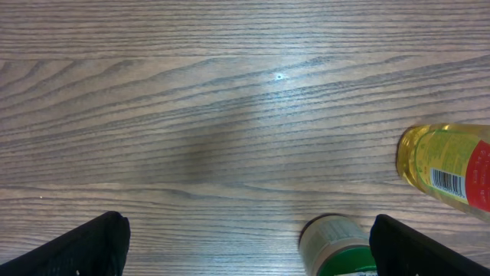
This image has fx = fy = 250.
what depth is the yellow bottle at
a) 0.184 m
b) 0.378 m
=> a
Does the end effector need a leftward or rightward shift to align with the yellow bottle?
a) right
b) left
=> a
